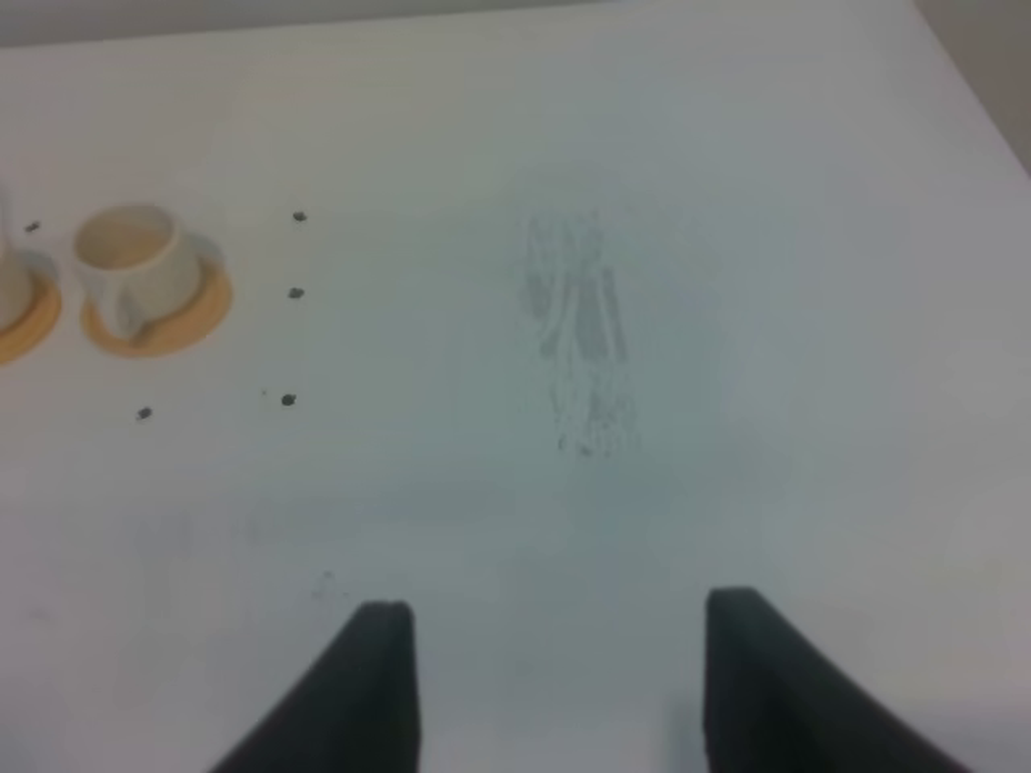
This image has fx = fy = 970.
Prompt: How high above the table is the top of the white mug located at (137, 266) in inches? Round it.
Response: It reaches 2 inches.

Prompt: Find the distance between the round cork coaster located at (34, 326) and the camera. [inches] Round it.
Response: That's 19 inches.

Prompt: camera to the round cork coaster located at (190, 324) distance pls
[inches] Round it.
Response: The depth is 19 inches.

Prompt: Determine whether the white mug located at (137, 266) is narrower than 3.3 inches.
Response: yes

